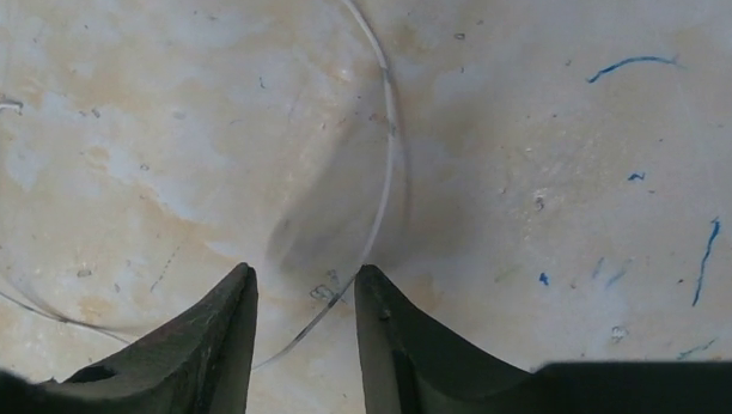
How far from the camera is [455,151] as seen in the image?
0.14 m

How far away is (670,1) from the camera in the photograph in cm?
12.2

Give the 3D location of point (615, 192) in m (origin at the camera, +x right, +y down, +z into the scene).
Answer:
(0.063, -0.004, 0.137)

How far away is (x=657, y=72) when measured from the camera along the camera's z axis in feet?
0.42

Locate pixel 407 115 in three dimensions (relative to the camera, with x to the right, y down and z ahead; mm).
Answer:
(11, -24, 139)

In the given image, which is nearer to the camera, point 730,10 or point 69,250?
point 730,10

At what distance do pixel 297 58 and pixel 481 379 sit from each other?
9.9cm

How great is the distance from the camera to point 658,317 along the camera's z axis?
0.480ft

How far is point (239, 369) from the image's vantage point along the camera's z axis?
11.3 centimetres

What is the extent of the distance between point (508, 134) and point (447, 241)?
0.03 metres

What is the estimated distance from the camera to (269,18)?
136 mm

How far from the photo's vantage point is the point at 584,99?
131mm

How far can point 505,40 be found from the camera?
12.9 centimetres

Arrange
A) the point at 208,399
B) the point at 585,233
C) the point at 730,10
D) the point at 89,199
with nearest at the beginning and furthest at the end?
the point at 208,399, the point at 730,10, the point at 585,233, the point at 89,199

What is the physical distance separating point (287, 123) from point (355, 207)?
0.03 meters

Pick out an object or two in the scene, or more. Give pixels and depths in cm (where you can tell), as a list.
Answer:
- table [580,54]: 12.8 cm
- whitish cable [390,138]

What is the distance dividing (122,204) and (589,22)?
14.3cm

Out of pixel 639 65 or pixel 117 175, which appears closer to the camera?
pixel 639 65
